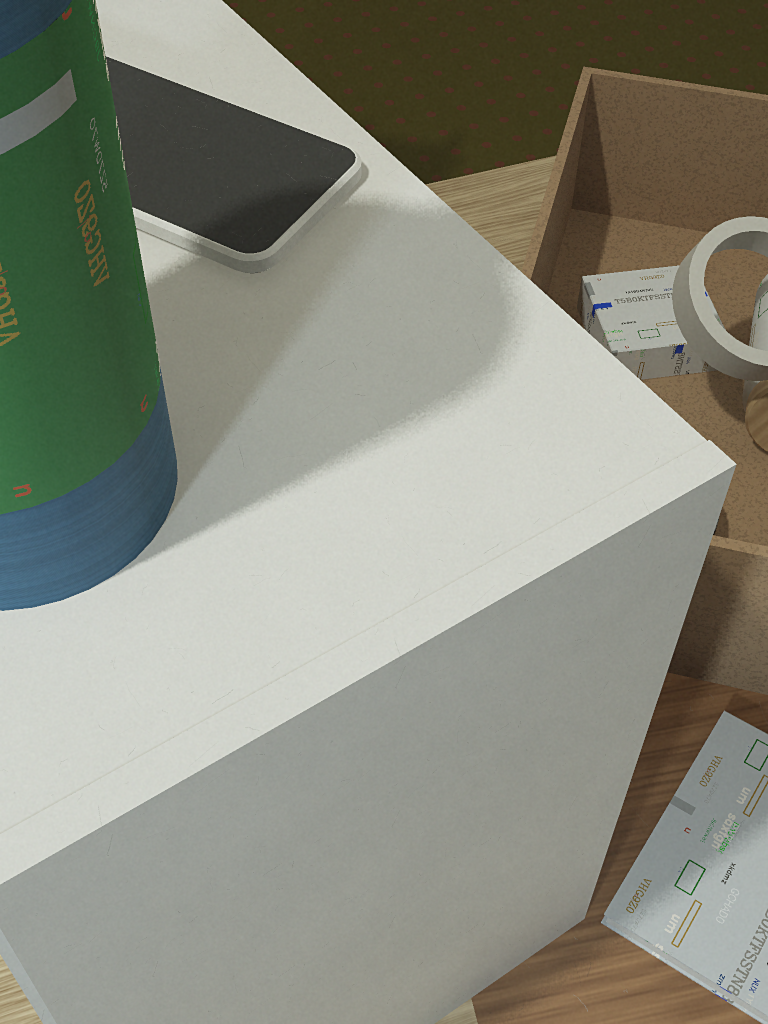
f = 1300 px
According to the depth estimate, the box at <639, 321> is eight hundred seventy-seven millimetres from the camera.
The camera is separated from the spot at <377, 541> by three hundred sixty-three millimetres.
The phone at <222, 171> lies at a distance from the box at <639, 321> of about four hundred eighty-one millimetres.
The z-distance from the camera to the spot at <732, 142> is nine hundred twenty millimetres.
